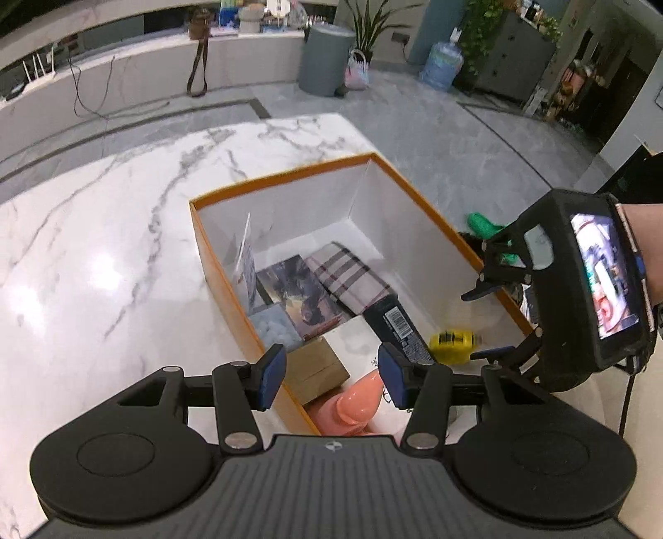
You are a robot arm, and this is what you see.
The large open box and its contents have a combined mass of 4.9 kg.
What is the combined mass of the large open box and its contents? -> The combined mass of the large open box and its contents is 4.9 kg.
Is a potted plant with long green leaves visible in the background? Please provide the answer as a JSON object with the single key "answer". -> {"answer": "yes"}
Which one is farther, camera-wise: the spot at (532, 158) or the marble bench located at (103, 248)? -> the spot at (532, 158)
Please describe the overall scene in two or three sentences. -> A large open box with a white interior and orange-brown edges rests on a white marble-patterned surface and holds several items, including a plaid item, a pinkish-orange bottle and some smaller boxes. The black gripper with two dark blue fingertips occupies the foreground, and another black device with a lit screen appears at the right, beside a person's arm. Behind the table is a room with a grey tiled floor, a pale counter, plants and a large water bottle.
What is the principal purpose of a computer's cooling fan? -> A cooling fan moves air across the components in order to carry heat away and prevent overheating.
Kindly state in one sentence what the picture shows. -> The picture shows a black gripper positioned before an open box of assorted items on a marble-patterned surface, with a second black device at the right.
